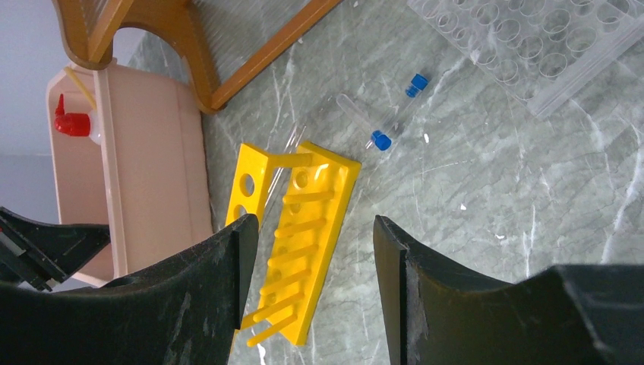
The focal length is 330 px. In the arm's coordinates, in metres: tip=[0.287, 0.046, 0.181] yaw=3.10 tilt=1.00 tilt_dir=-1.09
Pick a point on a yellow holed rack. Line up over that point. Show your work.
Yellow holed rack: pixel (323, 172)
Spot straight below the gripper: (444, 193)
Error right in the image ≈ -0.123 m
Error up in the image ≈ 0.016 m
Image right, in the arm's axes = (cos(yaw), sin(yaw)) = (cos(3.10), sin(3.10)) = (-0.999, 0.042)
Image up, in the arm's axes = (-sin(yaw), cos(yaw)) = (-0.042, -0.999)
Move = error right × image right + error up × image up = -0.123 × (-0.999, 0.042) + 0.016 × (-0.042, -0.999) = (0.122, -0.021) m
Goal = tip + move = (0.287, 0.046) + (0.122, -0.021) = (0.409, 0.025) m
Length of the move = √(0.122² + (-0.021)²) = 0.124 m
Lined up already (within 0.02 m)? 0.124 ≥ 0.02, so no
